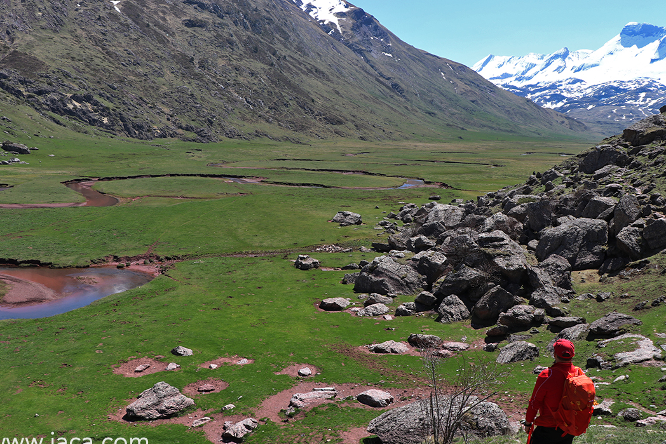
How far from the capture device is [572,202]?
2100 inches

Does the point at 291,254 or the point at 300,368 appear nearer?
the point at 300,368

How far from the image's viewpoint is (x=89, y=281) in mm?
58297

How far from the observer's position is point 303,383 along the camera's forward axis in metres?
32.2

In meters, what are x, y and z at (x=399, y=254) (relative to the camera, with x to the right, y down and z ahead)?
(9.97, 4.87, 62.85)

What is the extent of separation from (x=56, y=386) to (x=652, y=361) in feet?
133

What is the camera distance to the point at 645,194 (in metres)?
48.5

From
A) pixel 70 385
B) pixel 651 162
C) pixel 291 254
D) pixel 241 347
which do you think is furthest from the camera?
pixel 291 254

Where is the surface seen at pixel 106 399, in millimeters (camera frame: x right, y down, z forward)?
(-15889, 12439, 29645)

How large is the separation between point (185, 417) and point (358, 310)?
23.0 meters

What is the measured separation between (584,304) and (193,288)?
44.5 meters

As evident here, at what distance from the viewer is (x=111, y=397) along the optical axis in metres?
30.0

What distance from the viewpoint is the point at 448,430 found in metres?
18.9

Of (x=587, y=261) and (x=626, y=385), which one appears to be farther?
(x=587, y=261)

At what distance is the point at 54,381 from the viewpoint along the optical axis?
31.6 metres

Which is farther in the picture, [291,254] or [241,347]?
[291,254]

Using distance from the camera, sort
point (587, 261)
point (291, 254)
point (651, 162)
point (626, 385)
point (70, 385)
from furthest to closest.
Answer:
point (291, 254) > point (651, 162) > point (587, 261) > point (70, 385) > point (626, 385)

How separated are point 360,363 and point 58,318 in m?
32.9

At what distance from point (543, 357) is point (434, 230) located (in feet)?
120

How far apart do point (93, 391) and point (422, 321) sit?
29.6m

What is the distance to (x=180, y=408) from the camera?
2858 centimetres

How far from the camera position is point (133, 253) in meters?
69.2

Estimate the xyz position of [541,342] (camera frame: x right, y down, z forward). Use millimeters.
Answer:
(17073, 9875, 34399)
